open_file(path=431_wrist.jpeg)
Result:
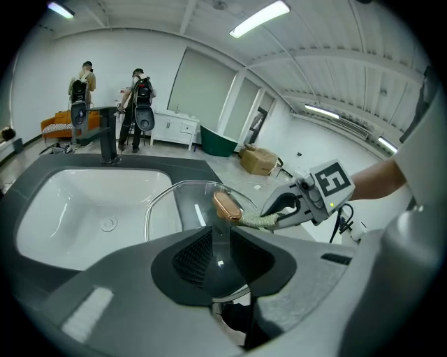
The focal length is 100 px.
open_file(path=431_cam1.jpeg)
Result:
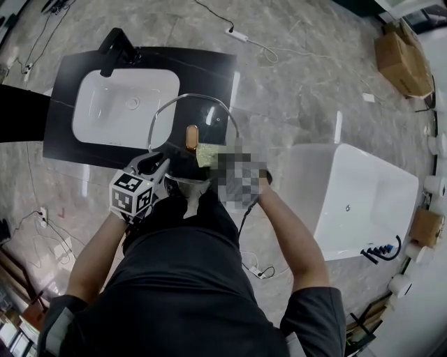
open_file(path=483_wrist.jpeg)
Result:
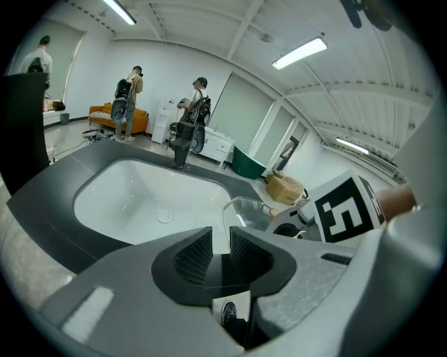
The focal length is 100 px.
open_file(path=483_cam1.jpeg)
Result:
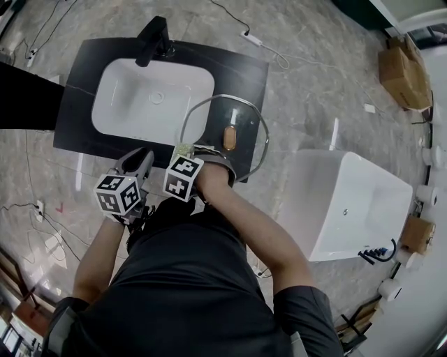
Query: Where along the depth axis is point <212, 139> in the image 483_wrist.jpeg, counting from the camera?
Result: around 2.56 m
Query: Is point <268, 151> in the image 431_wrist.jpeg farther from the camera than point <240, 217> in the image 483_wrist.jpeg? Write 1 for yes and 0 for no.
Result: 1
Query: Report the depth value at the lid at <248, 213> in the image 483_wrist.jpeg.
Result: around 0.36 m
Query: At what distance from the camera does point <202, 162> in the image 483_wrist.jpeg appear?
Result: around 2.68 m
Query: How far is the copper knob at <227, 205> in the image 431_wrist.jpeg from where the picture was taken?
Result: around 0.20 m
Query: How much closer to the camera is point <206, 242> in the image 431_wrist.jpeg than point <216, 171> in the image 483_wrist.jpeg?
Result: 2.51 m
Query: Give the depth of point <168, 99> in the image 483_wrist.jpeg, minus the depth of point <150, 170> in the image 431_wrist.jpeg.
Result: 1.95 m
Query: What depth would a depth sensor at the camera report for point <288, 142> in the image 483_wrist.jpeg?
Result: around 3.54 m
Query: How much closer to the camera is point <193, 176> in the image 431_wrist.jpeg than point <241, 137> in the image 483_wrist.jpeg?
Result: 2.85 m
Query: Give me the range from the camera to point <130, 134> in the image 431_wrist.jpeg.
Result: around 2.09 m
